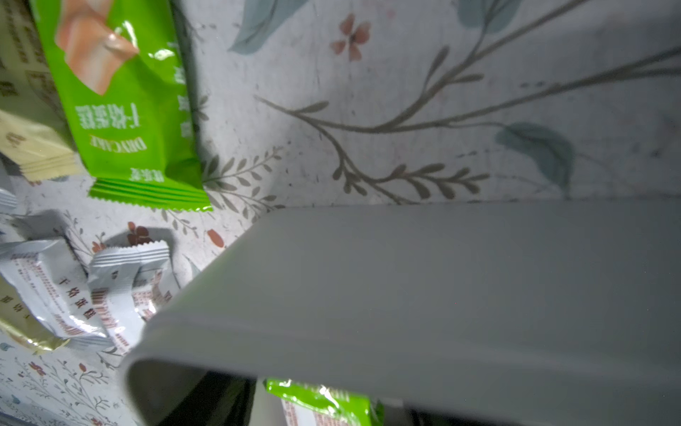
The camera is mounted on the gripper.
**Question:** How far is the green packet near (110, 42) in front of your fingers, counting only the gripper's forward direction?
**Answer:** 0.024 m more.

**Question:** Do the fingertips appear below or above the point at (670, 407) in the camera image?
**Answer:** In the camera image, the fingertips are above the point at (670, 407).

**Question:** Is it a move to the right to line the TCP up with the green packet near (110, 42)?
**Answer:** Nope.

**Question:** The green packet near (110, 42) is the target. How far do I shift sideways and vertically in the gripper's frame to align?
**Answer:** It's 0.068 m left and 0.098 m up in the gripper's frame.

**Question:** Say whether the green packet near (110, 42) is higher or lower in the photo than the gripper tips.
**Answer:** In the photo, the green packet near (110, 42) appears higher than the gripper tips.

